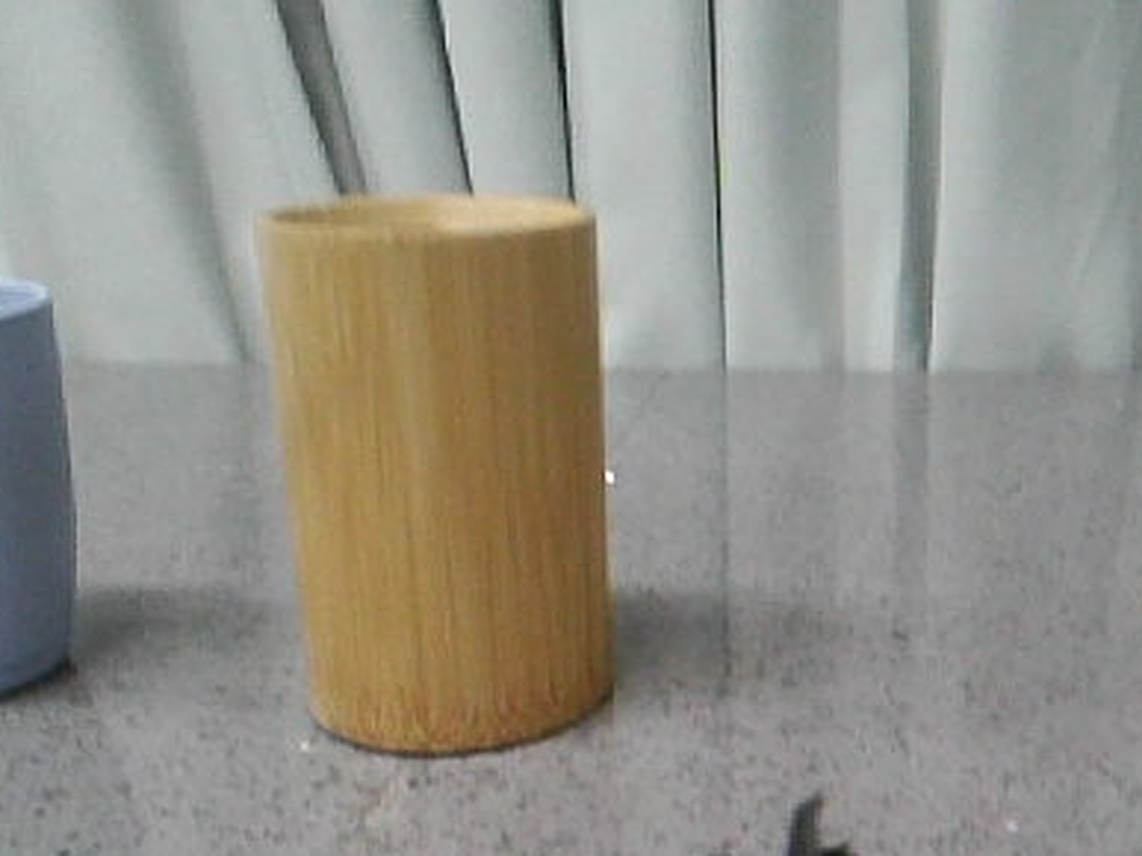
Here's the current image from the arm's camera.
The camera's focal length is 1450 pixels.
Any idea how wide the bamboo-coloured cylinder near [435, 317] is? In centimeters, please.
7.5 cm
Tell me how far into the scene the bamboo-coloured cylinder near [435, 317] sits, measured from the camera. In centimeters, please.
32.5 cm
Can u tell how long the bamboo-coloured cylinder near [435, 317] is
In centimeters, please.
14.8 cm
